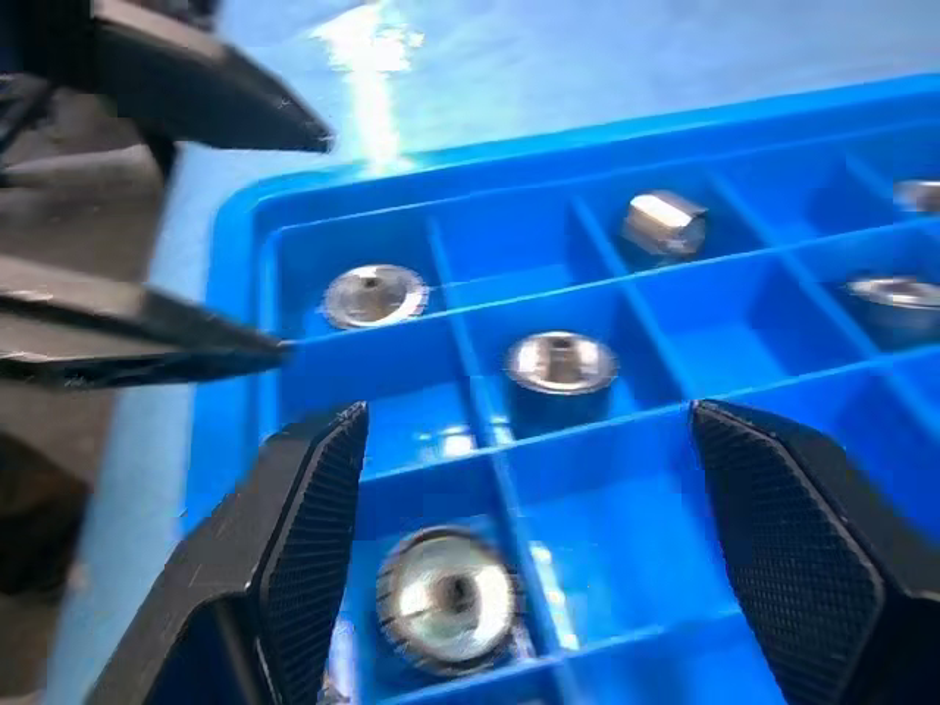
the metal roller at column 447, row 601 range from camera - 5.6 inches
the metal roller at column 447, row 601 width - 1.4 inches
